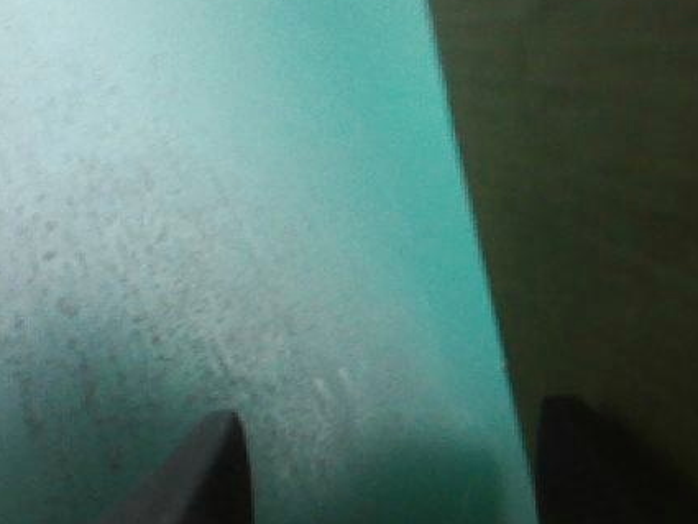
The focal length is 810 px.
Along the viewing direction, how far away is pixel <411, 421>?
[A] 79 centimeters [B] 148 centimeters [C] 43 centimeters
C
Give me the depth of pixel <191, 61>.
[A] 23 centimeters [B] 11 centimeters [C] 107 centimeters [D] 50 centimeters
D
Could you figure out which of pixel <393, 176> and pixel <257, 250> is farther away?
[A] pixel <257, 250> [B] pixel <393, 176>
B
Does pixel <243, 120> appear deeper in the image than pixel <212, 378>?
[A] Yes [B] No
A
the depth at pixel <344, 105>?
[A] 109 centimeters [B] 58 centimeters [C] 205 centimeters [D] 31 centimeters
B
